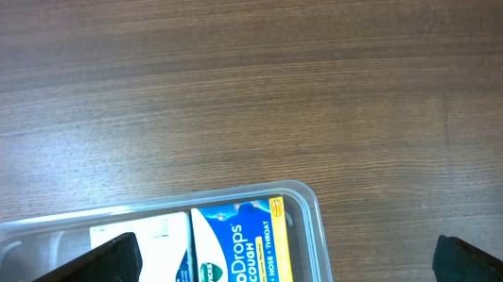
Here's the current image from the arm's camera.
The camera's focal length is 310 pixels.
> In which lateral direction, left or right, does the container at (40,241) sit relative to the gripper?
Left.
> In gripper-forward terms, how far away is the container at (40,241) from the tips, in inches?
5.9 in.
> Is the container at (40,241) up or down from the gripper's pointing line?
Down.
